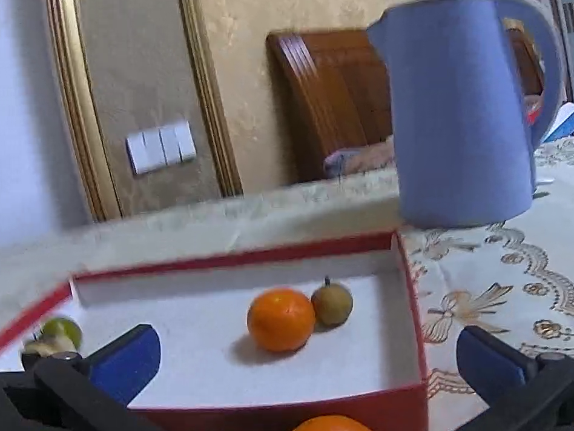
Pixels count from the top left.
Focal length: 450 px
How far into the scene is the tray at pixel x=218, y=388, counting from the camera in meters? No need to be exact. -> 0.26 meters
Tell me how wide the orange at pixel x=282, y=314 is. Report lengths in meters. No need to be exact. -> 0.04 meters
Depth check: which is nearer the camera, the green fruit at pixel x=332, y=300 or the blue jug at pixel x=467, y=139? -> the green fruit
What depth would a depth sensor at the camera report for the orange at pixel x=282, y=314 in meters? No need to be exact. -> 0.27 meters
